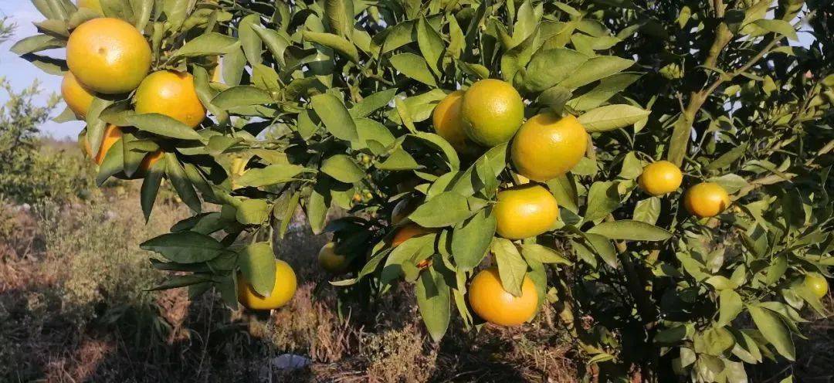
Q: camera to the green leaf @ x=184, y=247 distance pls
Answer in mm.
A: 727 millimetres
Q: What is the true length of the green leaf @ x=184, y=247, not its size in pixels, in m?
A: 0.082 metres
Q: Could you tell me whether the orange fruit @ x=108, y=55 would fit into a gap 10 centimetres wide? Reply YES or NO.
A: YES
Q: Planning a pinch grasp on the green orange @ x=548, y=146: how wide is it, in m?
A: 0.065 metres
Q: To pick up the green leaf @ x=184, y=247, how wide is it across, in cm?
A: 3.1 centimetres
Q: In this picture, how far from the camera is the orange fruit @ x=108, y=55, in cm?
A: 65.9 centimetres
